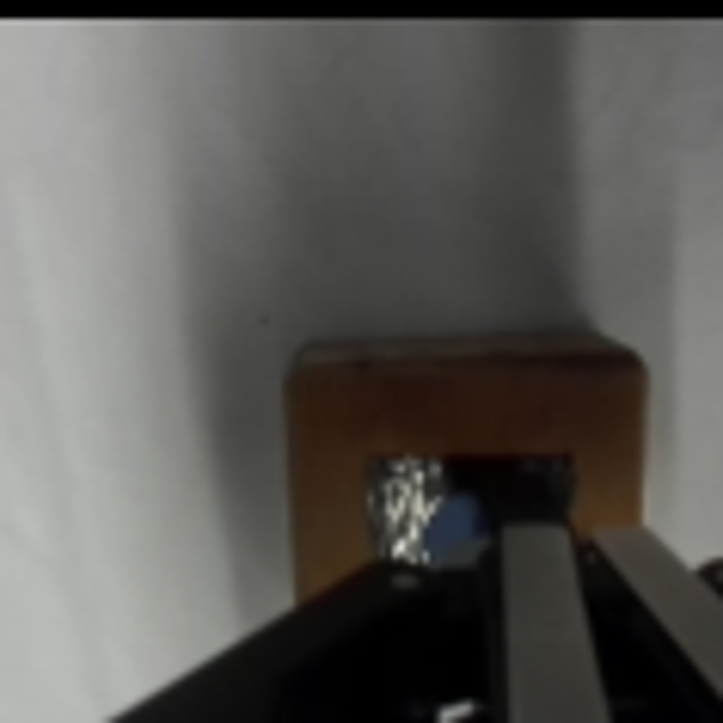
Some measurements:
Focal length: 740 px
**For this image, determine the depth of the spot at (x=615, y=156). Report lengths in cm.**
About 20.3 centimeters.

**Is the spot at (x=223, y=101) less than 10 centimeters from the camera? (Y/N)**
N.

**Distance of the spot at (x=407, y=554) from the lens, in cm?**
About 18.1 centimeters.

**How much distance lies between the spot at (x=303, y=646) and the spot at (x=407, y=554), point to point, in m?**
About 0.088 meters.

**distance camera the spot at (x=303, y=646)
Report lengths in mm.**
About 95 millimeters.

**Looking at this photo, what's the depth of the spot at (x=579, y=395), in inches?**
About 6.9 inches.

